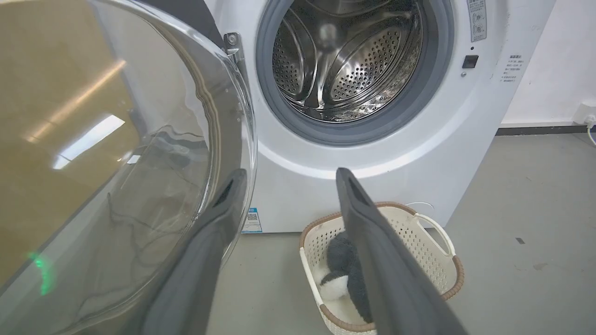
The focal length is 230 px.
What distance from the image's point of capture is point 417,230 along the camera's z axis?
53.7 cm

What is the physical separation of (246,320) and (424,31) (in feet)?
2.279

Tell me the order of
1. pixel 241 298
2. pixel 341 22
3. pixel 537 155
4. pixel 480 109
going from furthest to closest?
pixel 537 155 > pixel 341 22 > pixel 241 298 > pixel 480 109

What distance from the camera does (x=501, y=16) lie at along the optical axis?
337 millimetres

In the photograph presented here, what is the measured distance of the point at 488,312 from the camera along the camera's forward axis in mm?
491

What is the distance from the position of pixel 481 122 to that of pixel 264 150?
0.444 meters

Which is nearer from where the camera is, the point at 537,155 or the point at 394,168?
the point at 394,168

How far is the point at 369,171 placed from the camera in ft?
1.734

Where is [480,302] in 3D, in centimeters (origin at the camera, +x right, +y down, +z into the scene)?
(43.3, 33.2, 50.9)

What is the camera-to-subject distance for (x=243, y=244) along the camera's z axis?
2.237ft

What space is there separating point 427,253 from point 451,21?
1.531 feet

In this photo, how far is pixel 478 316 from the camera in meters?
0.487

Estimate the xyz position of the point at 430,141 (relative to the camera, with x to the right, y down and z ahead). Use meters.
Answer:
(0.287, -0.043, 0.483)

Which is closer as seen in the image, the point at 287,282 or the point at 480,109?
the point at 480,109

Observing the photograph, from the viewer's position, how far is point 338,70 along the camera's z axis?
76.8 cm

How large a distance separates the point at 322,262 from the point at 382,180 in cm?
25.2

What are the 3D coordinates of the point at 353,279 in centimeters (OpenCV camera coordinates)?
(12.1, 24.9, 47.7)

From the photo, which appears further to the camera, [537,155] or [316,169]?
[537,155]

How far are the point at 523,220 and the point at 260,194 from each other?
0.810 m

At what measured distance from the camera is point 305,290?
0.564 m

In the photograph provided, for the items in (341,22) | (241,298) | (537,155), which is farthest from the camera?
(537,155)

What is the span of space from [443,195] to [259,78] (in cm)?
51.7

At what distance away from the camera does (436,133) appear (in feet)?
1.560
